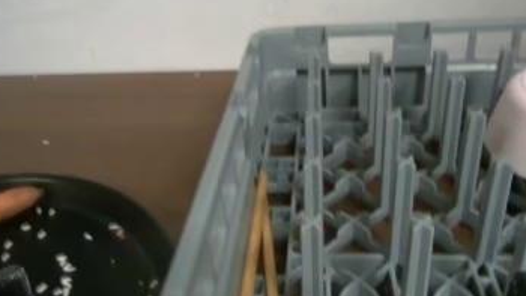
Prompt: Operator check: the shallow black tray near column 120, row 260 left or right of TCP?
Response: left

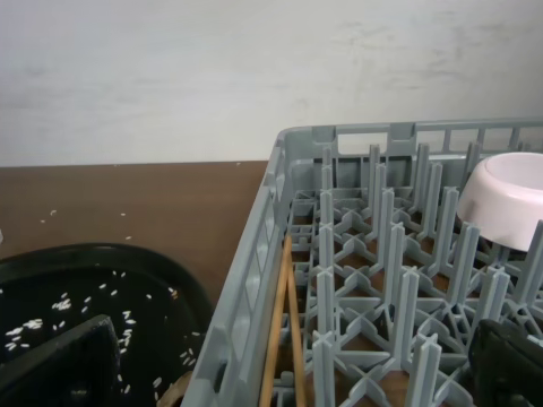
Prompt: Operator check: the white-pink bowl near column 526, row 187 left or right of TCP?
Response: right

